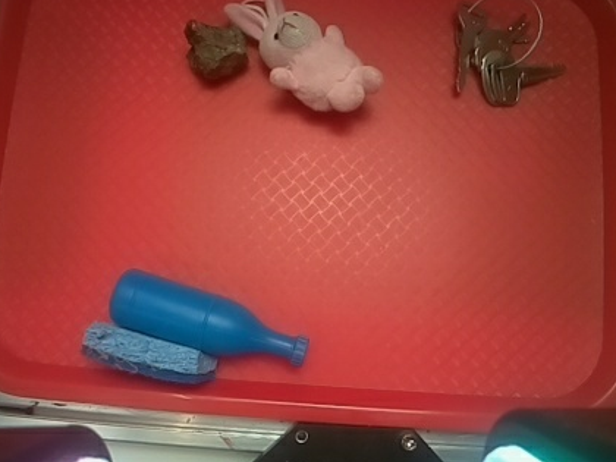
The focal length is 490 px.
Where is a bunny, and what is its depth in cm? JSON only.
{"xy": [313, 57], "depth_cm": 27.1}
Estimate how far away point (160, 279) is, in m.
0.28
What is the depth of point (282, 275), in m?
0.29
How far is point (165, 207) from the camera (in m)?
0.30
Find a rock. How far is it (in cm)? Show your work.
Pixel: (216, 49)
Opposite edges: (188, 52), (247, 52)
Size in pixels = 247 − 188 = 59 px
Actual size ≈ 3.6 cm
Distance = focal length × actual size / size in pixels = 490 × 3.6 / 59 = 29.9 cm
